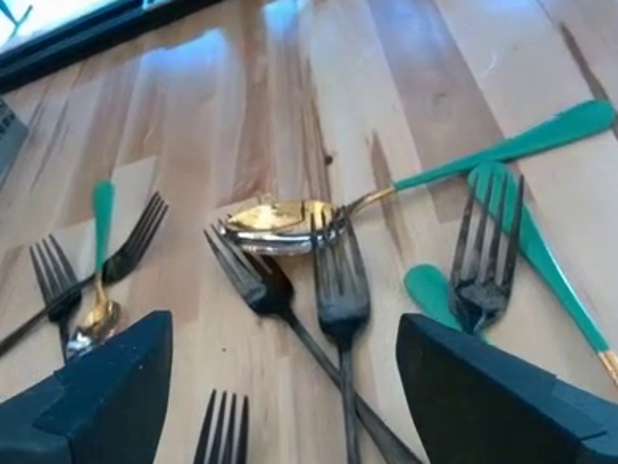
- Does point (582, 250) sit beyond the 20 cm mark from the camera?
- yes
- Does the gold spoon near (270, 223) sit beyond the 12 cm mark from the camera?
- yes
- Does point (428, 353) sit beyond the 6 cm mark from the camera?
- yes
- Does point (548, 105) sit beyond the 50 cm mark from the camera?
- no
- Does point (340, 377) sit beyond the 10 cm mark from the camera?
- yes
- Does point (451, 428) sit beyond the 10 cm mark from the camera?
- no
